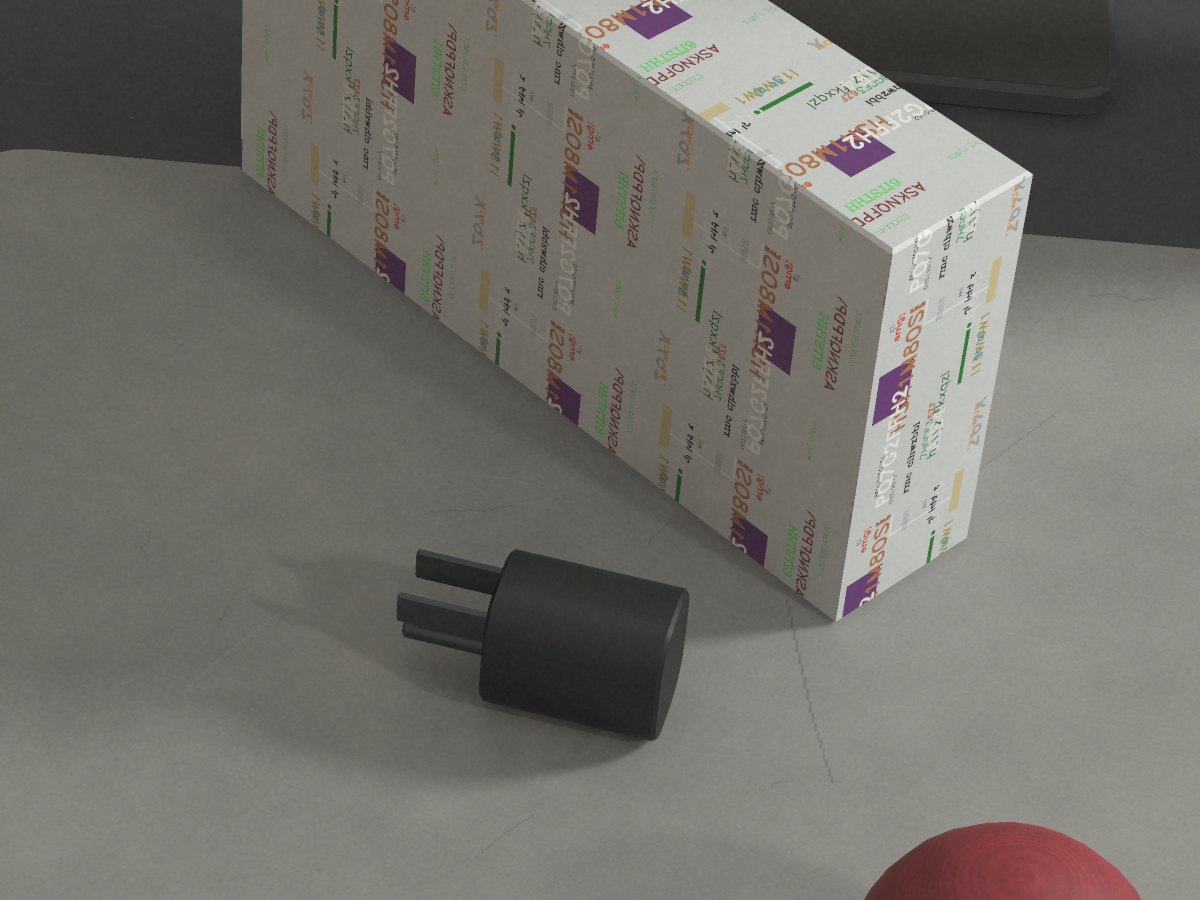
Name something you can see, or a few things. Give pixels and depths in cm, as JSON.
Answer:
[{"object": "charger", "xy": [560, 637], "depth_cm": 75.1}]

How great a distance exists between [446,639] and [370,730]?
23mm

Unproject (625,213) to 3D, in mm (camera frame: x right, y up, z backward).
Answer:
(5, 47, -788)

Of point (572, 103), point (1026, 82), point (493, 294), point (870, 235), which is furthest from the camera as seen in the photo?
point (1026, 82)

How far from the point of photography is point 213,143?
899mm

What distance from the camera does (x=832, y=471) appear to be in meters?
0.77

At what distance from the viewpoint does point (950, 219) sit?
74.1 centimetres

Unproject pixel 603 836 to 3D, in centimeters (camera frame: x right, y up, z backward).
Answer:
(0.1, -7.3, -74.9)

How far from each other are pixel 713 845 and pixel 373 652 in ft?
0.27

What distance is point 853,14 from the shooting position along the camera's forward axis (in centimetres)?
93.9

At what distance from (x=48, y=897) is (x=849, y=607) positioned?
173 mm

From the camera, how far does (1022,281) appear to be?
881 millimetres

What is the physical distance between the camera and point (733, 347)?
781mm

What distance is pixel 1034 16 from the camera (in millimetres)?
944

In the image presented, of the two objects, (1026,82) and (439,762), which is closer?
(439,762)

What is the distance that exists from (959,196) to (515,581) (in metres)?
0.11

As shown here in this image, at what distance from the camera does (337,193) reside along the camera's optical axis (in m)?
0.86

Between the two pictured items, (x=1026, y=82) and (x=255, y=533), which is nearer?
(x=255, y=533)
